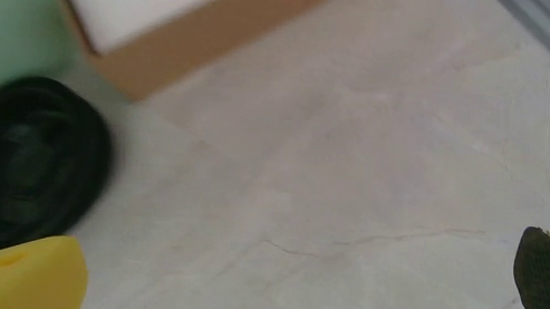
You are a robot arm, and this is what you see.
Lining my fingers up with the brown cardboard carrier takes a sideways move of 5.3 centimetres left.
